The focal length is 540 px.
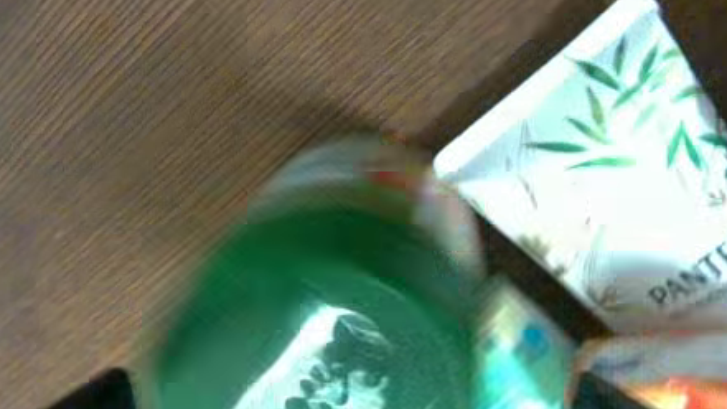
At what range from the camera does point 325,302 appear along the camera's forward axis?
0.090 metres

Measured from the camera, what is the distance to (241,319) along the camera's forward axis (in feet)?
0.308

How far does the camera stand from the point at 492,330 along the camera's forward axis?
0.495ft

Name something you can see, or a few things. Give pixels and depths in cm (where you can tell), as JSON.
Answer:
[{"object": "orange packet", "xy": [716, 401], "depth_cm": 13.5}, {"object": "green-lidded jar", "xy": [318, 361]}, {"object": "white Pantene tube", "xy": [615, 205], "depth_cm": 15.4}]

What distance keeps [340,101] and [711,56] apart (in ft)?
0.377

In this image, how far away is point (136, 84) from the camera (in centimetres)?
18.7

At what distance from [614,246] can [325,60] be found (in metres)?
0.106

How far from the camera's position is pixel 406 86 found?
0.577ft

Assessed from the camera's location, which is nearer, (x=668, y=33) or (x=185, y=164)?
(x=668, y=33)

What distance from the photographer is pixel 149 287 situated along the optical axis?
196mm

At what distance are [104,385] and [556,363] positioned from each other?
119 mm

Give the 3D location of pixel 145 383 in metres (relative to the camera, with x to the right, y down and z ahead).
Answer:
(-0.083, 0.068, 0.201)

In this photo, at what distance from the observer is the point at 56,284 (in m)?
0.200

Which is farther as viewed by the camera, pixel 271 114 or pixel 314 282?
pixel 271 114

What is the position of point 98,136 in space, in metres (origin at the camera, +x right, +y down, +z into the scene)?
(-0.097, -0.025, 0.191)

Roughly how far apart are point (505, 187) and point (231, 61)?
0.100 metres

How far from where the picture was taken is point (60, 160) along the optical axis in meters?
0.194

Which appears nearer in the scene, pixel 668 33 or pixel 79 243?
pixel 668 33
